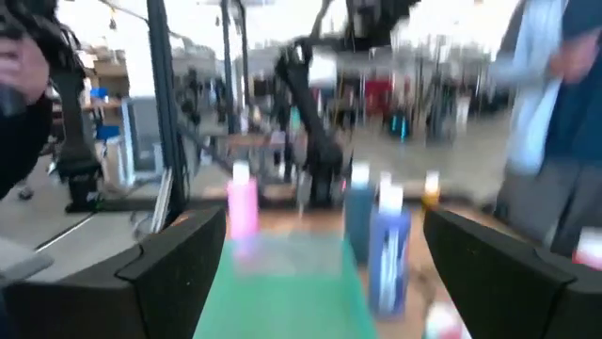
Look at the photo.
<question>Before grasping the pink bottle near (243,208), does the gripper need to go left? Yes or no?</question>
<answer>Yes.</answer>
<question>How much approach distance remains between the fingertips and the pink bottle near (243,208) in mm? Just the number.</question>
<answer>361</answer>
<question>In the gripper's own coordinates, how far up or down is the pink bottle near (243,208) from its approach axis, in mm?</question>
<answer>down 191</answer>
